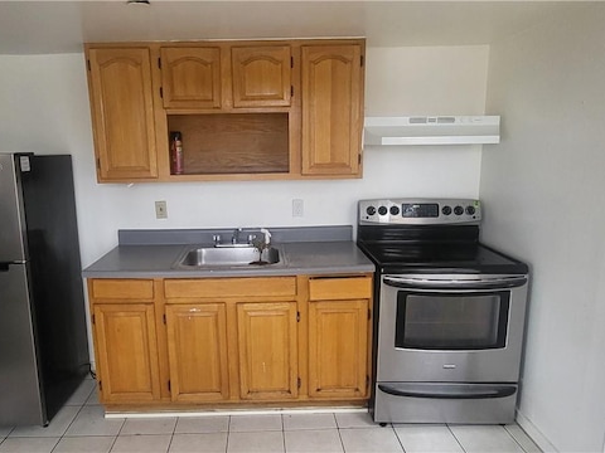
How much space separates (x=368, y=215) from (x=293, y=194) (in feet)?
1.67

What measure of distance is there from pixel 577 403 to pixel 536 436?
43 cm

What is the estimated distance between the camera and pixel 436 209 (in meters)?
2.77

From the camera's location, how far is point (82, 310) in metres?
2.71

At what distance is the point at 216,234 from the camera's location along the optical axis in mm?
2744

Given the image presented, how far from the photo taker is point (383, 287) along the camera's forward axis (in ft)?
7.32

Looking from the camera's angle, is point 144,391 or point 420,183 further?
point 420,183

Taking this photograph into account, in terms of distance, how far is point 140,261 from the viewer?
2350mm

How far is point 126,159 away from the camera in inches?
93.4

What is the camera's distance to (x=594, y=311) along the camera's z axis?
184cm

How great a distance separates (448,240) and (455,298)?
2.12ft

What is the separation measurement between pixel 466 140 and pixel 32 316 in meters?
2.54

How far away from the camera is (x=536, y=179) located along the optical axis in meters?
2.22

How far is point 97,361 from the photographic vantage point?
225cm

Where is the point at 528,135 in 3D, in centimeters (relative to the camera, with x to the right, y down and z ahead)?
(117, -47, 229)

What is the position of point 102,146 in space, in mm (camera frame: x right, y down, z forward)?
(-1148, -460, 2339)

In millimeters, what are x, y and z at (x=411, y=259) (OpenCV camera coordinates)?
(592, 183, 2365)

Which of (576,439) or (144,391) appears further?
(144,391)

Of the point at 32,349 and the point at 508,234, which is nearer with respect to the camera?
the point at 32,349

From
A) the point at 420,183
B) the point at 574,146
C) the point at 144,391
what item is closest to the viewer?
the point at 574,146

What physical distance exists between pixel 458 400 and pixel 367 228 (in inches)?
43.2

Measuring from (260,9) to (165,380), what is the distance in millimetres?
1958

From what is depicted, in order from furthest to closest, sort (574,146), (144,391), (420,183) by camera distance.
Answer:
(420,183)
(144,391)
(574,146)
